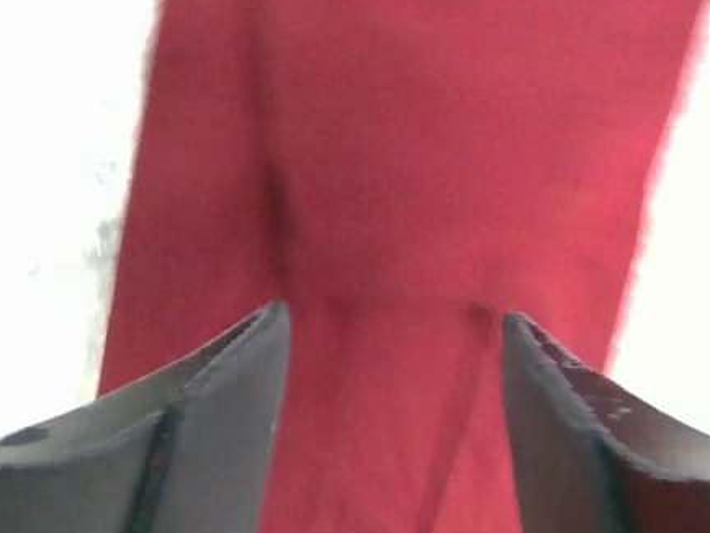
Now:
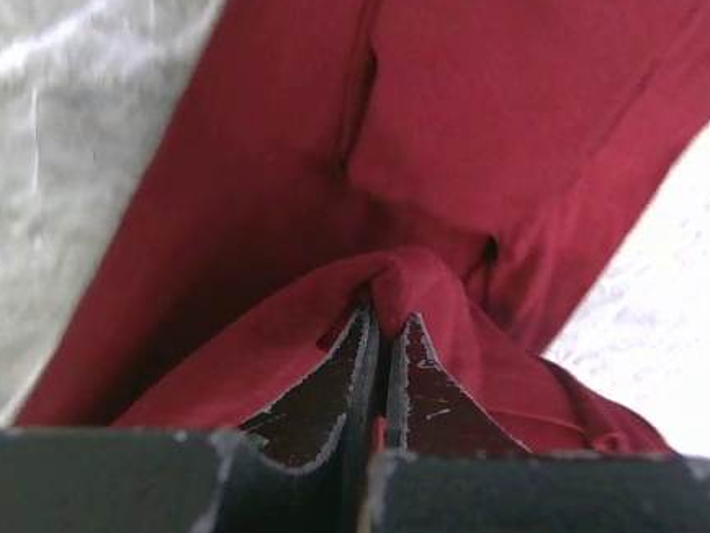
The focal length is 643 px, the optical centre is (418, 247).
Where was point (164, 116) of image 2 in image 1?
[111, 273]
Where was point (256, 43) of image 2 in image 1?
[172, 190]
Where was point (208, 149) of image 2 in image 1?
[159, 292]
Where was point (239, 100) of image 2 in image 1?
[173, 242]
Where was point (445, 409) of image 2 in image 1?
on the gripper
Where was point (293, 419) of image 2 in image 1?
on the gripper
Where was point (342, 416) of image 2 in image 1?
on the gripper
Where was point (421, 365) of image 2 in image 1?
on the gripper
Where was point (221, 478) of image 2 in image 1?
on the gripper
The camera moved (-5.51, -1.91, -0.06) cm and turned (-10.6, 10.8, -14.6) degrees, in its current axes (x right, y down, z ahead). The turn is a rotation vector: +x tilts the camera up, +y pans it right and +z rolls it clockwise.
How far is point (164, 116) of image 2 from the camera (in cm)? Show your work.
In image 1: (111, 273)
Lens distortion: small
Without the rotation = (111, 273) rotated by (10.6, -10.8, 14.6) degrees = (-43, 43)
Disparity in x = -43 - 164 = -207 px
Pixels from centre = -43 - 418 = -461 px
Depth = (focal length · move right - pixels from centre · move ahead) / disparity = (643 · (-5.51) - (-461) · (-0.06)) / (-207) = (-3542.93 - 27.66) / (-207) = -3570.59 / (-207) = 17.2 cm
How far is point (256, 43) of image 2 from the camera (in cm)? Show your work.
In image 1: (172, 190)
Lens distortion: small
Without the rotation = (172, 190) rotated by (10.6, -10.8, 14.6) degrees = (49, -31)
Disparity in x = 49 - 256 = -207 px
Pixels from centre = 49 - 418 = -369 px
Depth = (focal length · move right - pixels from centre · move ahead) / disparity = (643 · (-5.51) - (-369) · (-0.06)) / (-207) = (-3542.93 - 22.14) / (-207) = -3565.07 / (-207) = 17.2 cm
